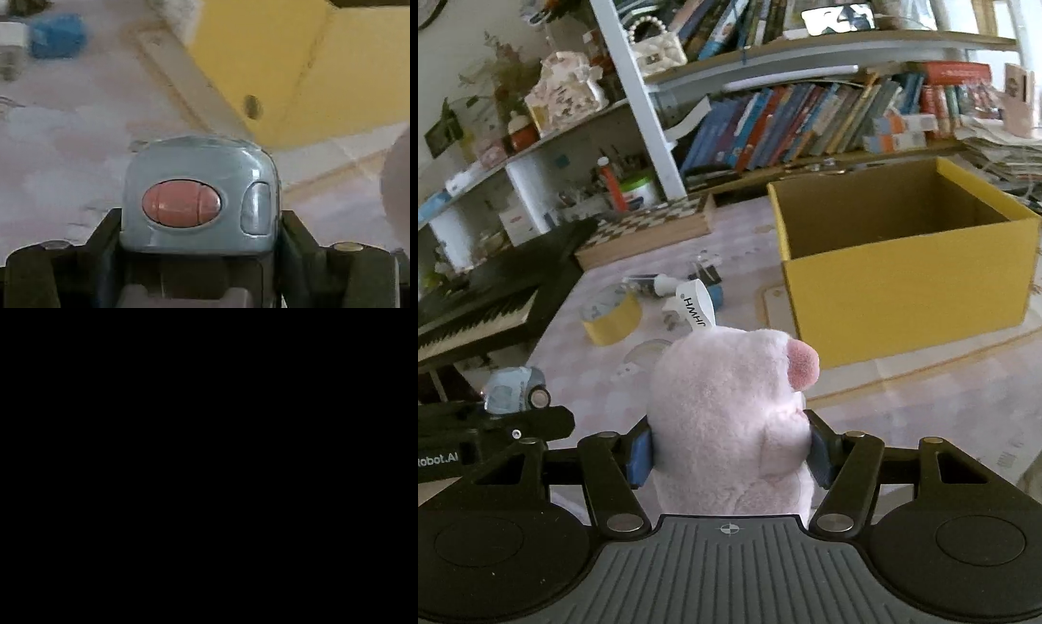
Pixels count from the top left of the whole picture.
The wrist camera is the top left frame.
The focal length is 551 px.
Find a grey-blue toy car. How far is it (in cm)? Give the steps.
Location: (200, 205)
Opposite edges: (123, 192), (279, 199)
Apparent size = sqrt((279 - 123)^2 + (199 - 192)^2) = 156 px
True size ≈ 3.4 cm
Distance = focal length * true size / apparent size = 551 * 3.4 / 156 = 12.0 cm
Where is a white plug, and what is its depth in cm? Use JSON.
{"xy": [10, 36], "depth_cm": 36.1}
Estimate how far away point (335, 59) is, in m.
0.341
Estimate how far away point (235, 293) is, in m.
0.106
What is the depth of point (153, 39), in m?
0.453
